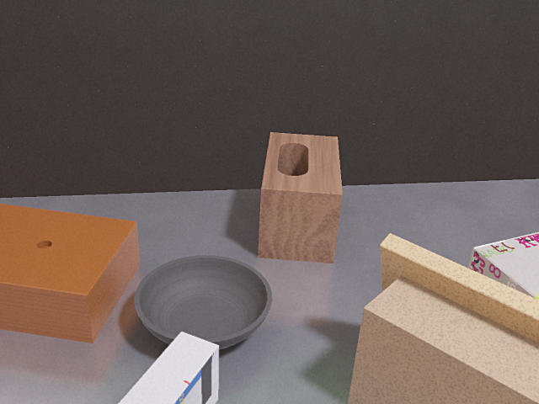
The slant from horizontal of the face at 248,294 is 49°.
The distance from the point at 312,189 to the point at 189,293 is 108 mm.
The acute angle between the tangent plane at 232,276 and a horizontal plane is 57°.
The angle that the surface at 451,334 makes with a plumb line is 90°.
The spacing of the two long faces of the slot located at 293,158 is 23 mm.
